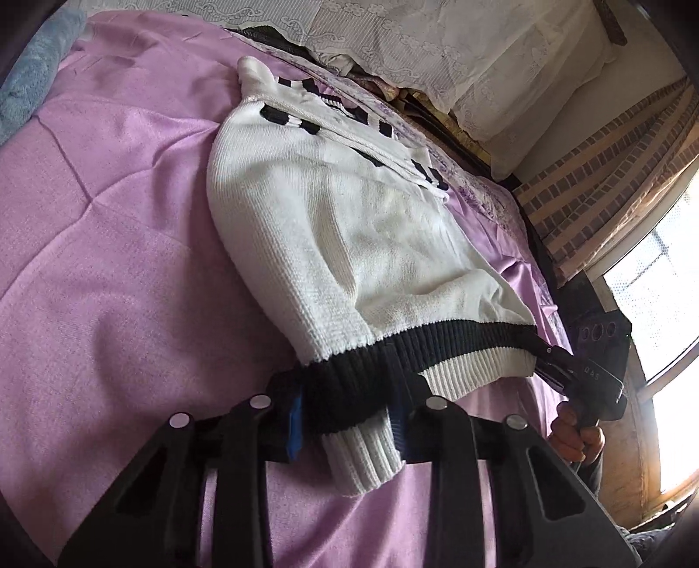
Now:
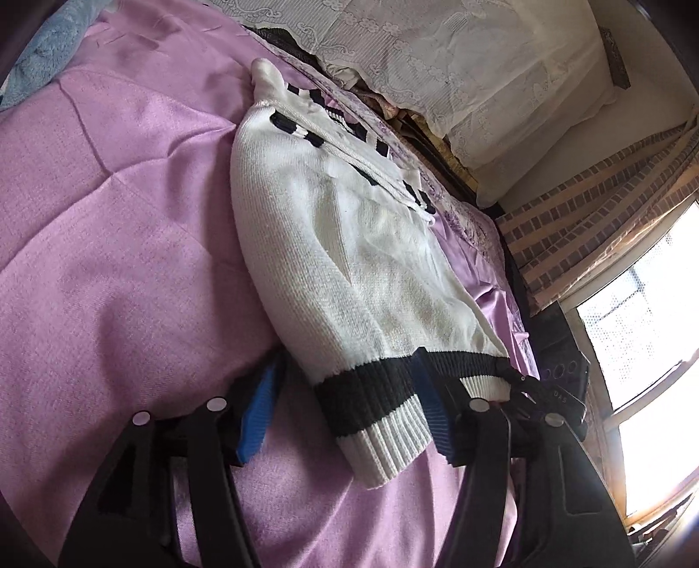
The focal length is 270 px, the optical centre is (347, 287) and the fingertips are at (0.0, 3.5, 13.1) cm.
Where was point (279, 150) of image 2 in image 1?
[268, 142]
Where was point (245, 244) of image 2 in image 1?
[234, 243]
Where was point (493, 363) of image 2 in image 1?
[512, 334]
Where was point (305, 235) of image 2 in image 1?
[297, 225]
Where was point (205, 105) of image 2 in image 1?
[189, 110]
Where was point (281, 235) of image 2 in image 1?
[268, 229]
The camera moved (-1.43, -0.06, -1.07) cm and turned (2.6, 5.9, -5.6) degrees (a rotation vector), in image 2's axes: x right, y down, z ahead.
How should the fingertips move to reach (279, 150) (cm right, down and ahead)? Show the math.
Same point in image 1: (268, 142)
Lens distortion: large, but it has little effect on this depth
Corrected for the turn = (268, 142) rotated by (-2.6, -5.9, 5.6) degrees = (253, 145)
Parallax in x = 253 − 279 = -26 px
Pixels from centre = 253 − 347 = -94 px
Depth = (focal length × move right − pixels from centre × move ahead) ÷ parallax = (270 × (-1.43) − (-94) × (-1.07)) ÷ (-26) = (-386.1 − 100.58) ÷ (-26) = -486.68 ÷ (-26) = 18.7 cm
Right of the camera ≈ -5.3 cm
Down from the camera ≈ -10.7 cm
From the fingertips = (right, down, depth) − fingertips = (-5.3, -10.7, 18.7) − (0.0, 3.5, 13.1) = (-5.3, -14.2, 5.6) cm
Between the fingers? no
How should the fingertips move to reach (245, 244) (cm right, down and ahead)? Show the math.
Same point in image 1: (234, 243)
Lens distortion: small
Corrected for the turn = (234, 243) rotated by (-2.6, -5.9, 5.6) degrees = (205, 241)
Parallax in x = 205 − 245 = -40 px
Pixels from centre = 205 − 347 = -142 px
Depth = (focal length × move right − pixels from centre × move ahead) ÷ parallax = (270 × (-1.43) − (-142) × (-1.07)) ÷ (-40) = (-386.1 − 151.94) ÷ (-40) = -538.04 ÷ (-40) = 13.5 cm
Right of the camera ≈ -5.4 cm
Down from the camera ≈ -2.2 cm
From the fingertips = (right, down, depth) − fingertips = (-5.4, -2.2, 13.5) − (0.0, 3.5, 13.1) = (-5.4, -5.7, 0.4) cm
Between the fingers? no
